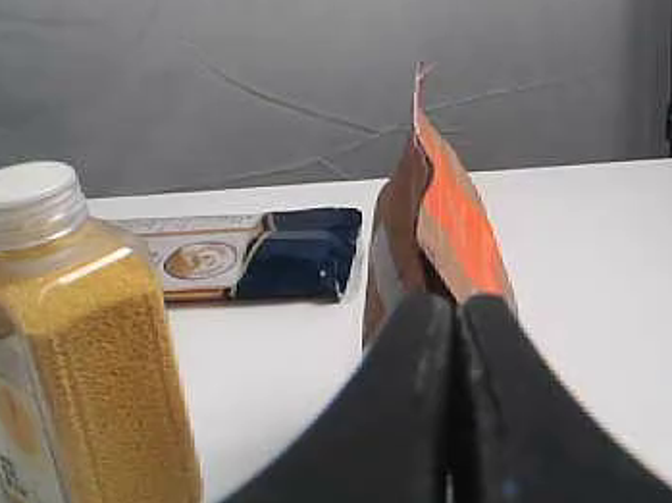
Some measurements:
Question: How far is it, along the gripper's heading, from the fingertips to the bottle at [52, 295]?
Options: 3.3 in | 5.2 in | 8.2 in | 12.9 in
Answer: 8.2 in

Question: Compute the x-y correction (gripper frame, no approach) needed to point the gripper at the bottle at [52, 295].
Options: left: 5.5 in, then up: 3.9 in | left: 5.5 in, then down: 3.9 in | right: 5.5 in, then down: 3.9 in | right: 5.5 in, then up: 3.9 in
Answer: left: 5.5 in, then down: 3.9 in

